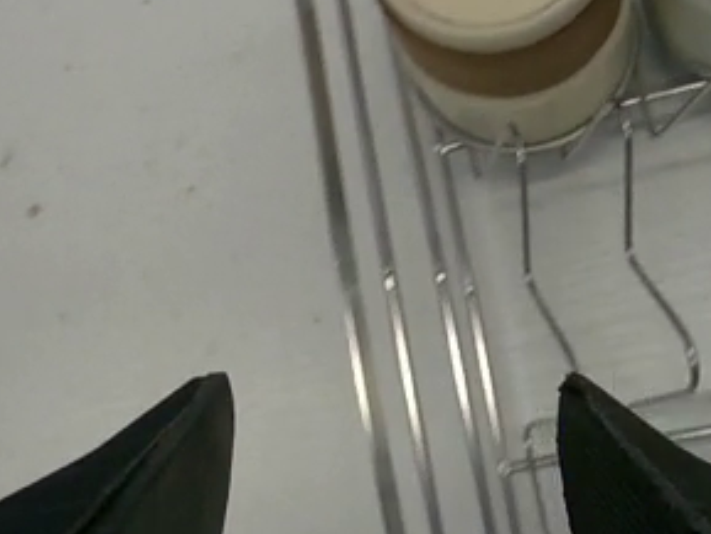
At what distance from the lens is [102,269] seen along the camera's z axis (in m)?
0.39

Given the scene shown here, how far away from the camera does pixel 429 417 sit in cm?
34.3

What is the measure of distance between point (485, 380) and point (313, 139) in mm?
112

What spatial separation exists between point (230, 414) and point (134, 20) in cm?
28.8

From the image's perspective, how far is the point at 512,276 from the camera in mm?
341

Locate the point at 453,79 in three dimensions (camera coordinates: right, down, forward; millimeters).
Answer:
(27, -51, 265)

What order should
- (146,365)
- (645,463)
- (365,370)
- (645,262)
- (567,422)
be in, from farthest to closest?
1. (146,365)
2. (365,370)
3. (645,262)
4. (567,422)
5. (645,463)

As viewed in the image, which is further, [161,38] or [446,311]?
[161,38]

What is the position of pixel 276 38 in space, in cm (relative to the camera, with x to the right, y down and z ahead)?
(-3.1, -9.0, 38.2)

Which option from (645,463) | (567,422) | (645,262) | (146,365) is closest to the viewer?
(645,463)

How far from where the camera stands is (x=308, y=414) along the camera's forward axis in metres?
0.36

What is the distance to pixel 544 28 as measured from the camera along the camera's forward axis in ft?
0.79

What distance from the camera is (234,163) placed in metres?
0.38

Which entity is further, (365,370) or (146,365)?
(146,365)

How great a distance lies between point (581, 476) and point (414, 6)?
0.15 m

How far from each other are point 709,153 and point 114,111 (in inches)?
9.14

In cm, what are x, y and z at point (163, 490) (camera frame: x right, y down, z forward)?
(-2.1, 2.5, 10.7)

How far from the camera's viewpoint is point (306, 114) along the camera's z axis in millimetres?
373

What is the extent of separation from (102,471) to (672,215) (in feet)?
0.87

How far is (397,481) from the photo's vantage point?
13.50 inches

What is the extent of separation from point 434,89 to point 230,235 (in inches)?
4.92

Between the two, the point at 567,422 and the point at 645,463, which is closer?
the point at 645,463

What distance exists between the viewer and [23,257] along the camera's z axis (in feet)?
1.32
